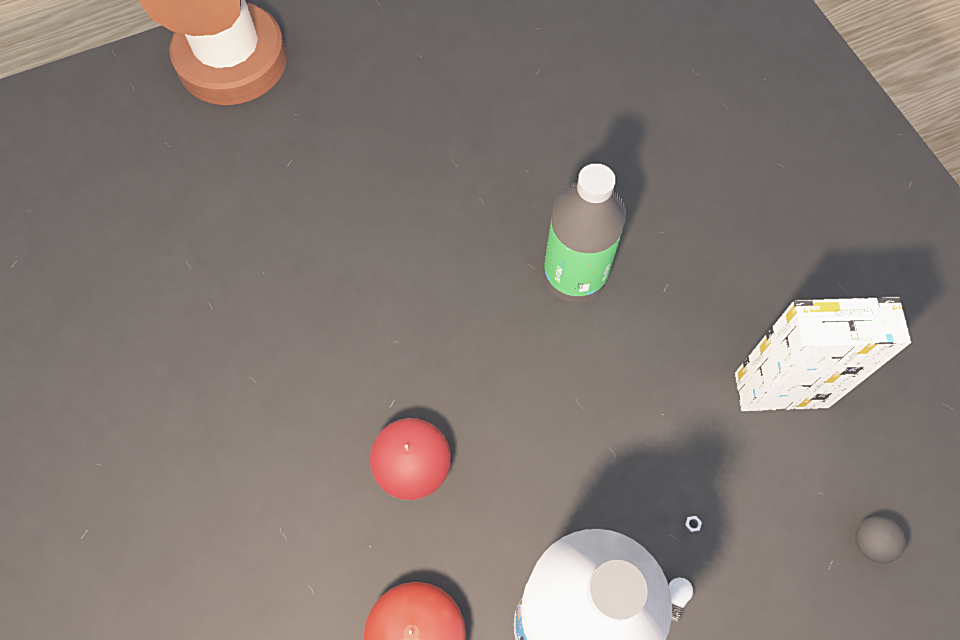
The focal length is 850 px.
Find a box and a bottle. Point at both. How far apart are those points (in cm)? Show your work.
Box: at (821, 352), depth ~ 66.2 cm
Bottle: at (597, 594), depth ~ 44.1 cm
Difference across the image ~ 23.7 cm
Depth difference = 66.2 - 44.1 = 22.1 cm
Distance = sqrt(difference across the image**2 + depth difference**2) = sqrt(23.7**2 + 22.1**2) = 32.4 cm
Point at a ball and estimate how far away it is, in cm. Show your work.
Location: (880, 539)
Edges: (880, 516), (880, 562)
Apparent span = 562 - 516 = 46 px
True span ~ 3.8 cm
Distance = focal length * true span / apparent span = 850 * 3.8 / 46 = 70.2 cm
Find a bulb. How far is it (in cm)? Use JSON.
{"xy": [679, 596], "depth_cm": 72.0}
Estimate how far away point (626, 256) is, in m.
0.869
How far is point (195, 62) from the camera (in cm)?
92.4
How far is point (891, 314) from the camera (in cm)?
65.8
